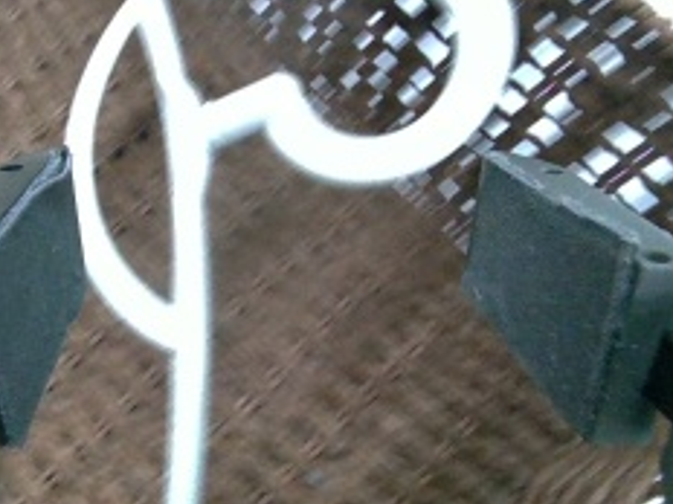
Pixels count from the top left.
Operator: Tell me how far into the scene the hook seen at x=488, y=65 sits, measured from the camera. Give it in mm.
Robot: 181
Operator: Is the point at x=616, y=149 nearer to the camera than the point at x=424, y=247, or the other way round?
Robot: point at x=616, y=149
Operator: What's the camera depth reading for the point at x=126, y=479 (mm)?
Robot: 198
Operator: How far does the point at x=221, y=4 lie from the point of view of this shot (mm)?
Robot: 254
